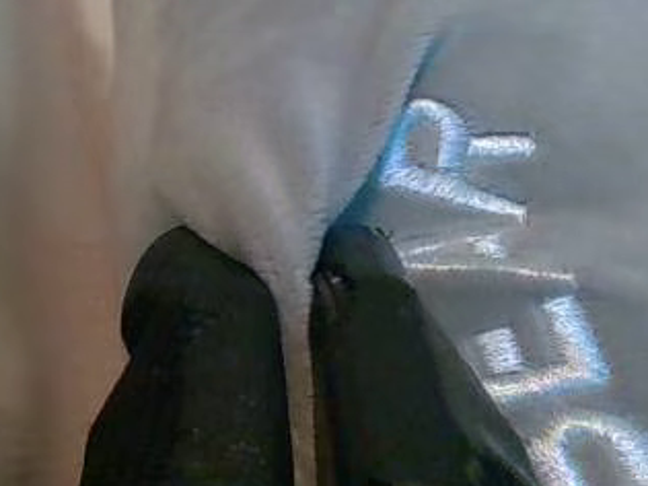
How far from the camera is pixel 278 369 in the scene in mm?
72

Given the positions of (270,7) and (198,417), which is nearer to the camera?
(198,417)

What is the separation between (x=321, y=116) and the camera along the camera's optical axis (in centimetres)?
10.1

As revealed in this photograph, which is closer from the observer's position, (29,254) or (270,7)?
(270,7)

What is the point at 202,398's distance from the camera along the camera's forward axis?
6.6 centimetres

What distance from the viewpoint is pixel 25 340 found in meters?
0.249

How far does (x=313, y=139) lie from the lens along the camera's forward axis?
0.320ft

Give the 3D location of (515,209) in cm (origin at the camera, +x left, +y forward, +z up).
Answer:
(-2.7, 12.5, 0.5)

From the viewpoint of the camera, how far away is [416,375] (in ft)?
0.228

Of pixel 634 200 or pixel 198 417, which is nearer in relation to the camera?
pixel 198 417

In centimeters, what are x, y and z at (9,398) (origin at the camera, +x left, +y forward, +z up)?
(8.5, 22.2, -4.2)

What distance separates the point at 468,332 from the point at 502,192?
0.026 m

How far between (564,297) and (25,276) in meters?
0.203

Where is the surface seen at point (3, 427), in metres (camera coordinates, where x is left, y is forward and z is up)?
(0.082, 0.211, -0.048)

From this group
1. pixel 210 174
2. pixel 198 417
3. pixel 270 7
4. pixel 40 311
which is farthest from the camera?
pixel 40 311

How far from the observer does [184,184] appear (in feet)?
0.313

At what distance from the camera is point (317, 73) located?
10.9 cm

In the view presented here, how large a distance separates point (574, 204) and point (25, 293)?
191mm

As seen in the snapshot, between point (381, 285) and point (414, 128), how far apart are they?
0.149ft

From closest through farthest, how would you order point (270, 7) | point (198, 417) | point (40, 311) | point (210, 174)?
point (198, 417), point (210, 174), point (270, 7), point (40, 311)

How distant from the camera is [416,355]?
0.234 ft

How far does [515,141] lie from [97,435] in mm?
84
